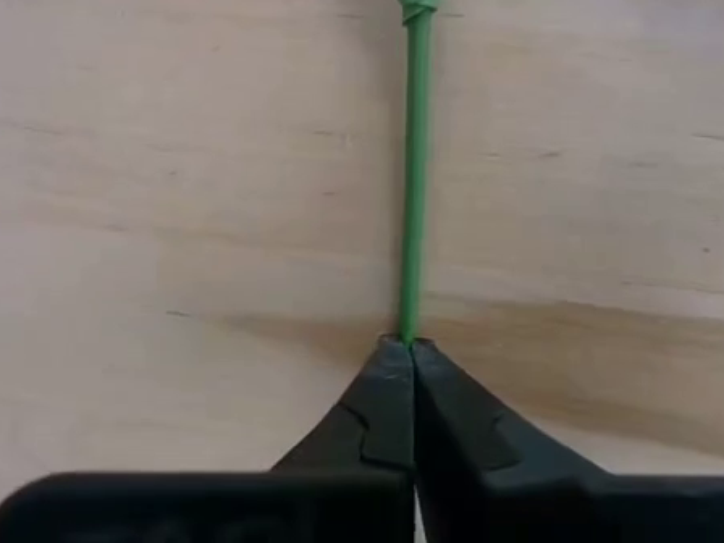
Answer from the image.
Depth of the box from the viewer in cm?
can't see any box
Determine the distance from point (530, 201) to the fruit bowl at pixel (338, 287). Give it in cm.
not in view
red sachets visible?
no
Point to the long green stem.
(412, 160)
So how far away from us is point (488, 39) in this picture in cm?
8.0
